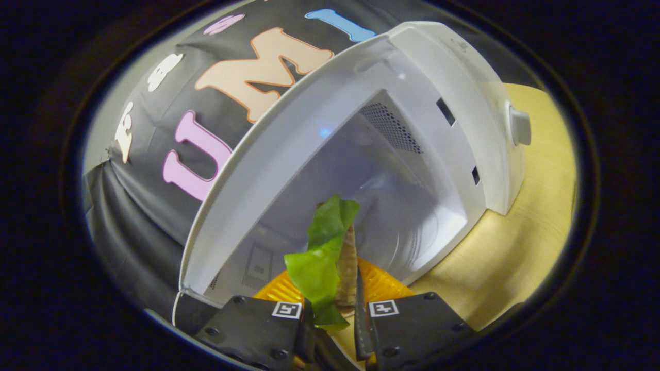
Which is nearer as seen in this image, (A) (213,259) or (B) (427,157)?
(A) (213,259)

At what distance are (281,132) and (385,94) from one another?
6.5 centimetres

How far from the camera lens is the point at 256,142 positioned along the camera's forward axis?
6.7 cm

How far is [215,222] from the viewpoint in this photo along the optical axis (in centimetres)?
7.7

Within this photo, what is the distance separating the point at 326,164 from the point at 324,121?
215 mm

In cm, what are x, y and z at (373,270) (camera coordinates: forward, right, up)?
(10.7, 3.1, -6.9)

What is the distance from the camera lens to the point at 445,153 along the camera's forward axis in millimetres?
102

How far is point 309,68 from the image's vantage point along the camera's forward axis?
1.210 feet

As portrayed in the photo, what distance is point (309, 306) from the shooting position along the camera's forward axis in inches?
2.68

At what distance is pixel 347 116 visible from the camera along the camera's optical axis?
0.073 meters

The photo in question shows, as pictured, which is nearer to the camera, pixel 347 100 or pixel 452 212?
pixel 347 100

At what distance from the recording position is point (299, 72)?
0.370 metres

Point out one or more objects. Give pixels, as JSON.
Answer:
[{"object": "microwave", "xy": [454, 102]}, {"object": "food", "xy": [330, 257]}]

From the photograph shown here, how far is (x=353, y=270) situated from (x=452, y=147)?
0.129m

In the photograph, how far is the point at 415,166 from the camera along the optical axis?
16.1 cm

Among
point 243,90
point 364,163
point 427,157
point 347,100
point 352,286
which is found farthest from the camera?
point 243,90

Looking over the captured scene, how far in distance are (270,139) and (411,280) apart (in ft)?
0.781

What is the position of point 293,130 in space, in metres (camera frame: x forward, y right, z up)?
(0.070, -0.017, 0.030)
